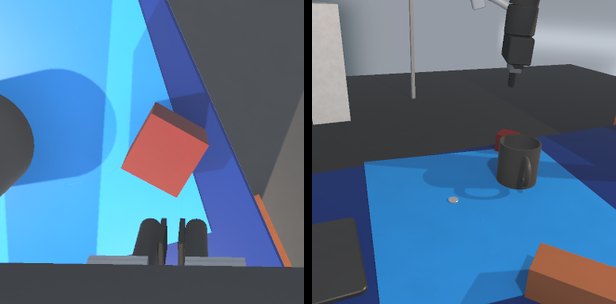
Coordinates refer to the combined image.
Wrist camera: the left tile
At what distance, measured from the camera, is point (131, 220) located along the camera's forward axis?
1.112 feet

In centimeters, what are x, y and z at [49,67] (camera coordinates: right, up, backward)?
(-7.3, 6.1, -30.8)

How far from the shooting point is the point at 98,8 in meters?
0.293

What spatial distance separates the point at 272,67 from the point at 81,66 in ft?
2.687

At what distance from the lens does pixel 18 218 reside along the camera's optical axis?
13.57 inches

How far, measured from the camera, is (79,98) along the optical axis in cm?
31.3

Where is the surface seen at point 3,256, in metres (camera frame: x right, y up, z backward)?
(-0.122, -0.086, -0.356)

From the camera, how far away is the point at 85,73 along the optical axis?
30.7 centimetres

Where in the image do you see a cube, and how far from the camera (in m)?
(165, 150), 0.275 m

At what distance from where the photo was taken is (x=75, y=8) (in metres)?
0.295

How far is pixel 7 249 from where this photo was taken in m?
0.354

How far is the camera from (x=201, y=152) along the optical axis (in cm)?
27.4
